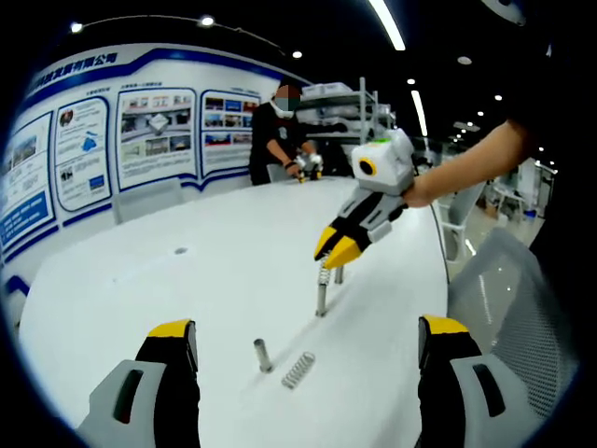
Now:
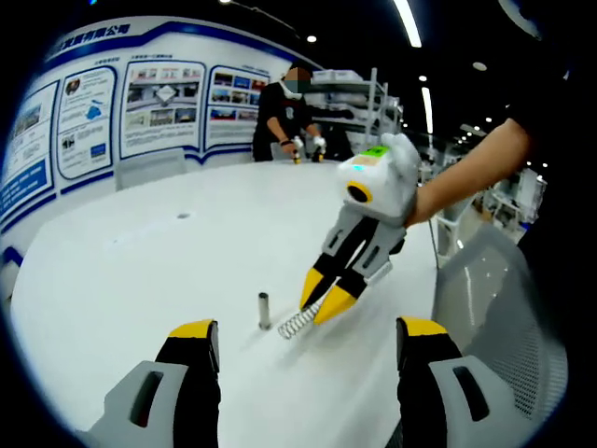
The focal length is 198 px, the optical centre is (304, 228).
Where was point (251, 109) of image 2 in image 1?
[245, 132]
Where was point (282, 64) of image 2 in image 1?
[270, 83]
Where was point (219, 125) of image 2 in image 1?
[215, 150]
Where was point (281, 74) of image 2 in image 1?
[271, 93]
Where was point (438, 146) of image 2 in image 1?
[435, 147]
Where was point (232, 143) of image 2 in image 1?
[229, 167]
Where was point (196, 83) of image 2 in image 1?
[188, 109]
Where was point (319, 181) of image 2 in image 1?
[318, 200]
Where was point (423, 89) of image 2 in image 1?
[413, 92]
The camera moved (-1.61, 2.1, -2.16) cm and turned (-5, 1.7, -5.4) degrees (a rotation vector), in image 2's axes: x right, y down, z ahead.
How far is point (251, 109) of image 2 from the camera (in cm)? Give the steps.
In image 1: (245, 132)
Lens distortion: too large to triangulate
Depth by eye: about 225.7 cm
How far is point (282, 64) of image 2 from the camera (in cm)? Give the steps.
In image 1: (270, 83)
Lens distortion: too large to triangulate
Depth by eye: about 225.0 cm
